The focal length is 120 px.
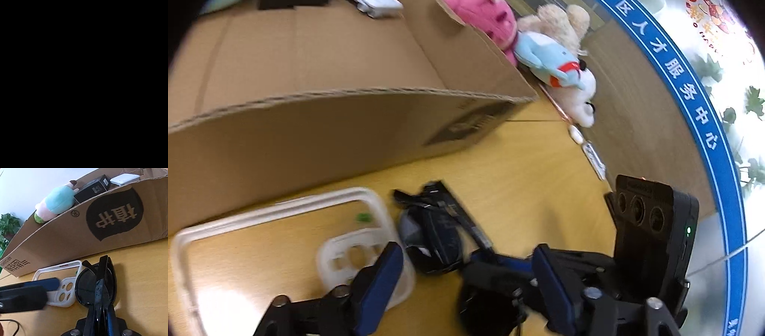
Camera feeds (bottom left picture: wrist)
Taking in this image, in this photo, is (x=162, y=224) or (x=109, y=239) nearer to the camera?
(x=162, y=224)

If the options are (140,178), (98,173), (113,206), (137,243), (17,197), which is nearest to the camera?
(113,206)

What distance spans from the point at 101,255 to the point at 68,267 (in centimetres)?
6.4

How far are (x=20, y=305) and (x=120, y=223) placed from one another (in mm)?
128

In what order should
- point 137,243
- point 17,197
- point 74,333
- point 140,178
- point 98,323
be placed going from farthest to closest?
point 17,197
point 140,178
point 137,243
point 98,323
point 74,333

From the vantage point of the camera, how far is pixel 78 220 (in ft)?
0.45

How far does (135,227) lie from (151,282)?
2.56 inches

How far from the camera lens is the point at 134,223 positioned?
12.6 cm

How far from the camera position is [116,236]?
0.15m

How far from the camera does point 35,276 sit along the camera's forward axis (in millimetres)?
261

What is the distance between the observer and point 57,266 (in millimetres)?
228

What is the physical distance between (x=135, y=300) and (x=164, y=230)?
90 millimetres

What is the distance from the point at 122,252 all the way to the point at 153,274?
57 millimetres

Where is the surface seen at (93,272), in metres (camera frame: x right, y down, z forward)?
(0.011, 0.026, 0.149)

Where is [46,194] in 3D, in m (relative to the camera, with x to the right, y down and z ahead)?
(-0.335, -0.516, 0.950)

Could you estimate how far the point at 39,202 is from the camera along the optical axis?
1.02m

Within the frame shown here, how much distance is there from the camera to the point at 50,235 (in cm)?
16.6

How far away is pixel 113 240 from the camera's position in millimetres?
154

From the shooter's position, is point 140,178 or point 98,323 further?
point 140,178

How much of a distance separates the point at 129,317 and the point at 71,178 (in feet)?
3.15

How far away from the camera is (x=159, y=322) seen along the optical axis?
0.08m

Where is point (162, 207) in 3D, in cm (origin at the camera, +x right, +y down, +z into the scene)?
(7.8, -5.1, 10.2)

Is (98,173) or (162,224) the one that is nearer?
(162,224)
